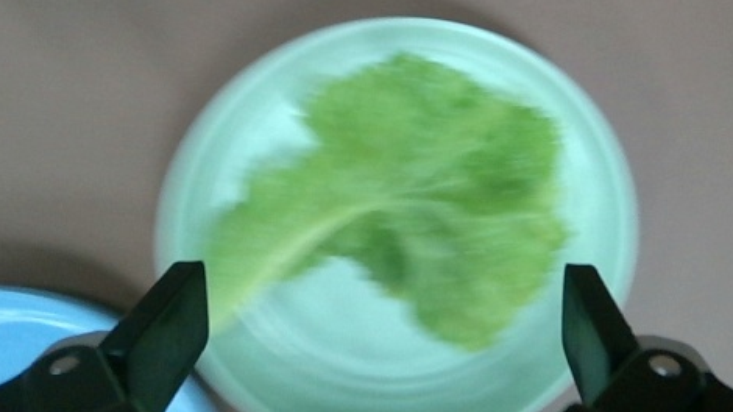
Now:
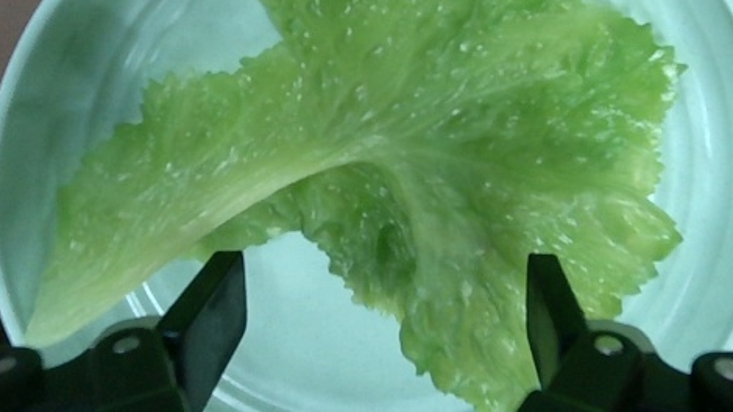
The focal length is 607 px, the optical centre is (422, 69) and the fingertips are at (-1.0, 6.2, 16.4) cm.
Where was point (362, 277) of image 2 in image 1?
[381, 279]
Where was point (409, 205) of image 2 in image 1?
[406, 232]
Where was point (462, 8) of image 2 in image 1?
[421, 113]
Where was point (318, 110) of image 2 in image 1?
[346, 183]
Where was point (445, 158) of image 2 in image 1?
[424, 202]
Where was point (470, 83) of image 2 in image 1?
[433, 157]
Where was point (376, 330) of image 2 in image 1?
[394, 311]
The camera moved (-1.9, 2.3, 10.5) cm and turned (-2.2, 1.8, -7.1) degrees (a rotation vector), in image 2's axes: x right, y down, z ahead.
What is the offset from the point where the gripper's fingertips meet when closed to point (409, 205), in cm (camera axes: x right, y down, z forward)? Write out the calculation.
Match in image 1: (406, 232)
Lens distortion: small
Corrected for the turn = (406, 232) rotated by (2.2, -1.8, 7.1) degrees = (369, 203)
Shift in x = 369 - 409 = -40 px
Pixels from centre = 369 - 422 = -53 px
Depth = (focal length × move right - pixels from centre × move ahead) / shift = (607 × (-1.9) - (-53) × 10.5) / (-40) = (-1153.3 - (-556.5)) / (-40) = -596.8 / (-40) = 14.9 cm
Right of the camera = (x - centre x) × depth / focal length = (409 - 422) × 14.9 / 607 = -0.3 cm
Down from the camera = (y - centre y) × depth / focal length = (205 - 69) × 14.9 / 607 = 3.3 cm
Offset = (right, down, depth) - fingertips = (-0.3, 3.3, 14.9) - (-1.0, 6.2, 16.4) = (0.7, -2.9, -1.5) cm
Is that point where the fingertips would close? no
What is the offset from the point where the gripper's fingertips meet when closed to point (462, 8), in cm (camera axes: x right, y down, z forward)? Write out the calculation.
Match in image 1: (421, 113)
Lens distortion: small
Corrected for the turn = (421, 113) rotated by (2.2, -1.8, 7.1) degrees = (398, 88)
Shift in y = 88 - 8 = 80 px
Pixels from centre = 88 - 69 = 19 px
Depth = (focal length × move down - pixels from centre × move ahead) / shift = (607 × 2.3 - 19 × 10.5) / 80 = (1396.1 - 199.5) / 80 = 1196.6 / 80 = 15.0 cm
Right of the camera = (x - centre x) × depth / focal length = (462 - 422) × 15.0 / 607 = 1.0 cm
Down from the camera = (y - centre y) × depth / focal length = (8 - 69) × 15.0 / 607 = -1.5 cm
Offset = (right, down, depth) - fingertips = (1.0, -1.5, 15.0) - (-1.0, 6.2, 16.4) = (2.0, -7.7, -1.4) cm
Is that point where the fingertips would close? no
